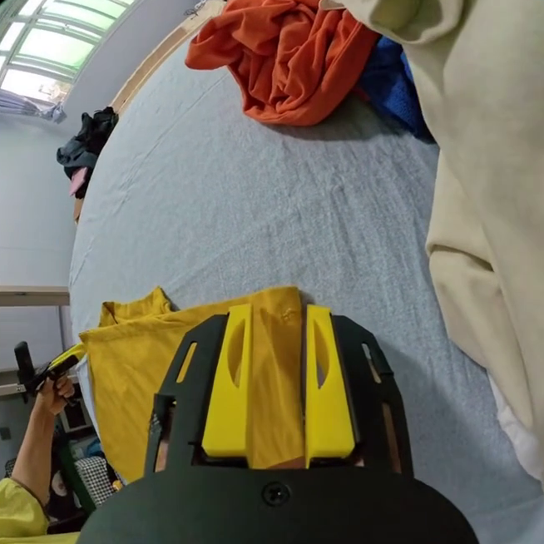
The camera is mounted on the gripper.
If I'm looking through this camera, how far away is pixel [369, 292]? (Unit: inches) 7.8in
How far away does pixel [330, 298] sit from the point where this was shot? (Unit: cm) 21.7cm
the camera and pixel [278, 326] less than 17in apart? Yes
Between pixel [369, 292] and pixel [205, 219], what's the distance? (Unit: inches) 9.7in
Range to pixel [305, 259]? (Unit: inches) 9.3in
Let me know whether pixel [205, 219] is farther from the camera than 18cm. Yes
